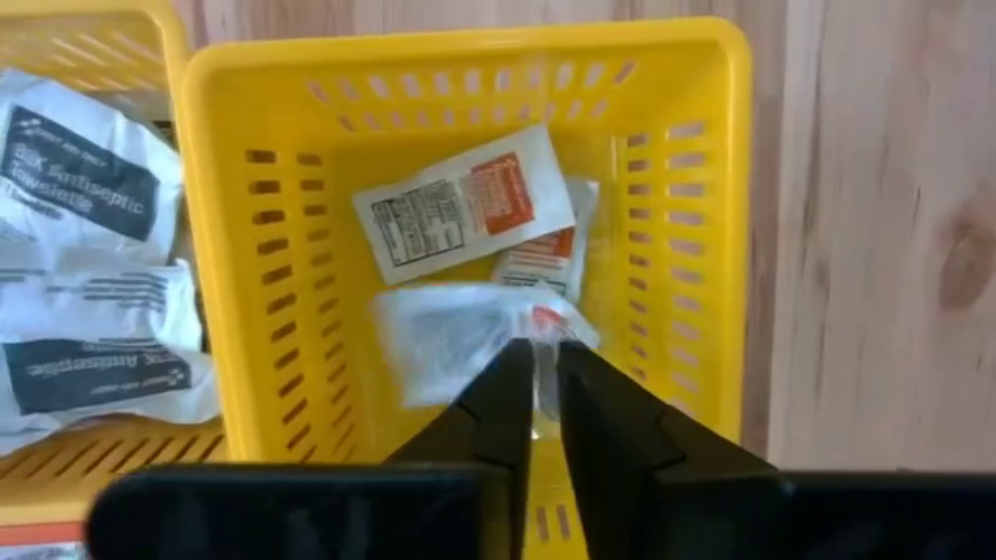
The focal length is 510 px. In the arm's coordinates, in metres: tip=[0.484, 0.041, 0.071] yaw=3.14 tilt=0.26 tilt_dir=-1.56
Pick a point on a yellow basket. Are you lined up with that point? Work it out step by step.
Yellow basket: pixel (683, 234)
Going straight down, the gripper lands at: (537, 335)
Gap right in the image ≈ 0.035 m
Gap up in the image ≈ 0.030 m
Image right, in the arm's axes = (cos(yaw), sin(yaw)) = (cos(3.14), sin(3.14)) = (-1.000, 0.002)
Image up, in the arm's axes = (-sin(yaw), cos(yaw)) = (-0.002, -1.000)
Move = gap right * image right + gap up * image up = 0.035 * (-1.000, 0.002) + 0.030 * (-0.002, -1.000) = (-0.035, -0.030) m
New position = tip + move = (0.484, 0.041) + (-0.035, -0.030) = (0.449, 0.011) m
Distance to move = sqrt((-0.035)^2 + (-0.030)^2) = 0.046 m
Lined up (within 0.02 m)? 0.046 >= 0.02, so no
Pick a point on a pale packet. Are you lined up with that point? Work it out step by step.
Pale packet: pixel (444, 336)
Going straight down, the gripper lands at: (537, 335)
Gap right in the image ≈ -0.028 m
Gap up in the image ≈ -0.001 m
Image right, in the arm's axes = (cos(yaw), sin(yaw)) = (cos(3.14), sin(3.14)) = (-1.000, 0.002)
Image up, in the arm's axes = (-sin(yaw), cos(yaw)) = (-0.002, -1.000)
Move = gap right * image right + gap up * image up = -0.028 * (-1.000, 0.002) + (-0.001) * (-0.002, -1.000) = (0.028, 0.001) m
New position = tip + move = (0.484, 0.041) + (0.028, 0.001) = (0.512, 0.042) m
Distance to move = sqrt(0.028^2 + 0.001^2) = 0.028 m
Lined up (within 0.02 m)? 0.028 >= 0.02, so no
